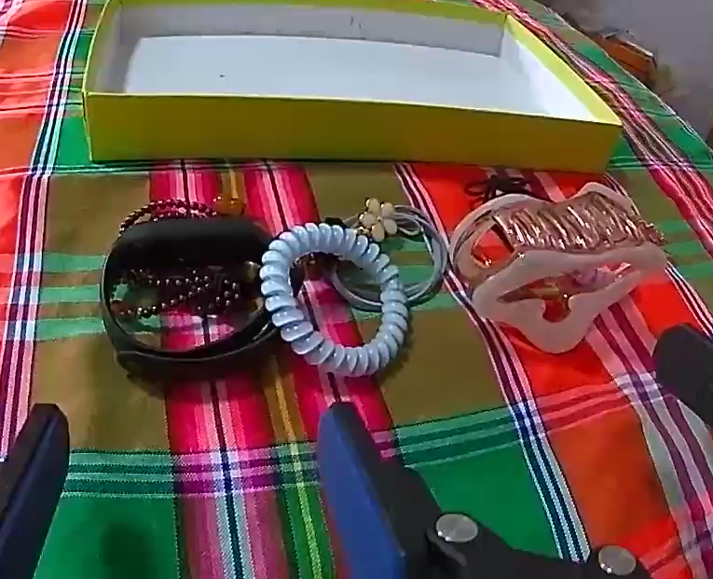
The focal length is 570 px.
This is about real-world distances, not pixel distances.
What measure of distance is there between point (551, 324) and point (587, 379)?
2.5 centimetres

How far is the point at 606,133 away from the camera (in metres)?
0.288

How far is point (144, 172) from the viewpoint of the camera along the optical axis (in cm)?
22.4

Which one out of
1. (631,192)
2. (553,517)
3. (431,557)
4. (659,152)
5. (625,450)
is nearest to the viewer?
(431,557)

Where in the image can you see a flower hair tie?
(378,215)

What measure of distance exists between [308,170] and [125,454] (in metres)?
0.148

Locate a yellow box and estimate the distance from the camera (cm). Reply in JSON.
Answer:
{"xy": [341, 134], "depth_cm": 24.9}

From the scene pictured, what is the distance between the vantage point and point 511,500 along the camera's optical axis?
0.164 m

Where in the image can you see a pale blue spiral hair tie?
(332, 353)

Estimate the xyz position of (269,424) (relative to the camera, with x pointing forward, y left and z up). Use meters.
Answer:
(0.164, 0.024, -0.040)

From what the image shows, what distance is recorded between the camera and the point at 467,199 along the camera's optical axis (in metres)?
0.261

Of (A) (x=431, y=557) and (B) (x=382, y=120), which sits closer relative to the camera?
(A) (x=431, y=557)

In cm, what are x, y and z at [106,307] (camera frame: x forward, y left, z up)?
(16.2, 7.5, -0.6)

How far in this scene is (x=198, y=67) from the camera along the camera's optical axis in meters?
0.298

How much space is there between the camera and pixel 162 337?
17.5 cm

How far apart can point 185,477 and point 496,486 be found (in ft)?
0.304

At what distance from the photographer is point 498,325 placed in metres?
0.211

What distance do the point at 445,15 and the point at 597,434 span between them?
0.304 m

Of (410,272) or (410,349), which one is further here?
(410,272)

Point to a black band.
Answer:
(183, 344)

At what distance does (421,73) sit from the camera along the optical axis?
34.5 centimetres
